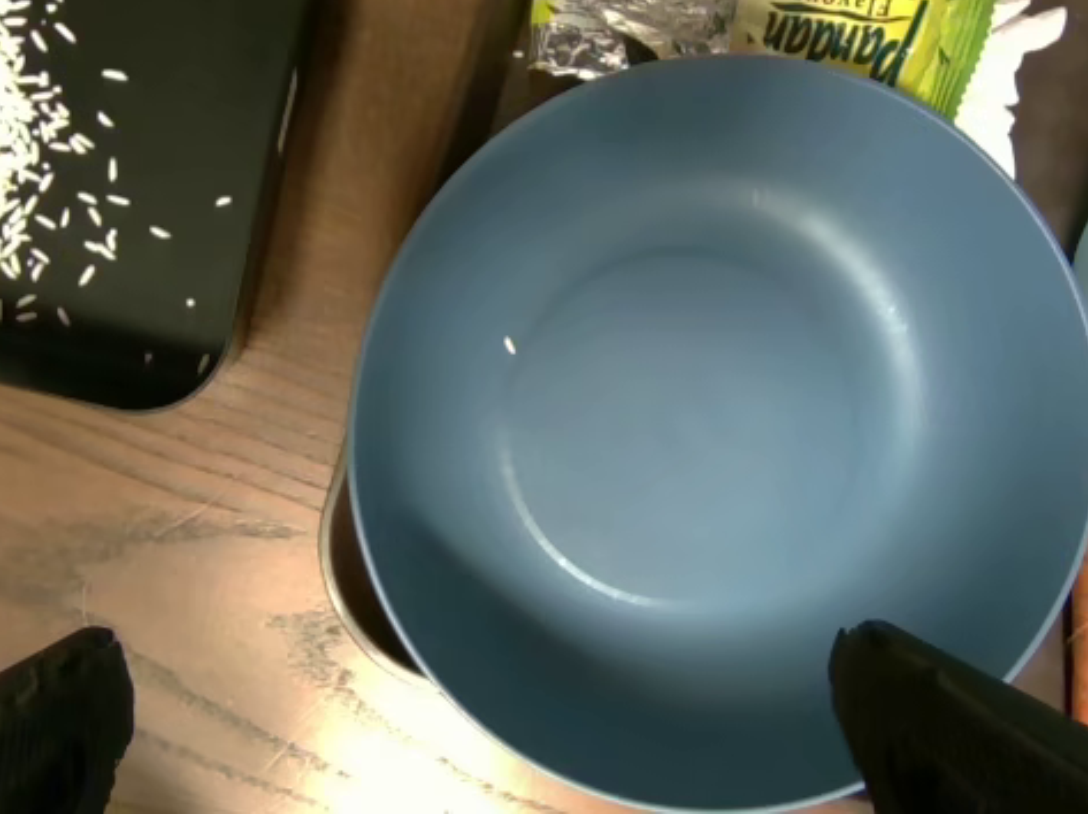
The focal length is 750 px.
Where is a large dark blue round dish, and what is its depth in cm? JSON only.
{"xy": [730, 421], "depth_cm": 24.2}
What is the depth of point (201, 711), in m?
0.245
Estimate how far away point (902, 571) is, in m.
0.232
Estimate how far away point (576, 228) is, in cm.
23.2
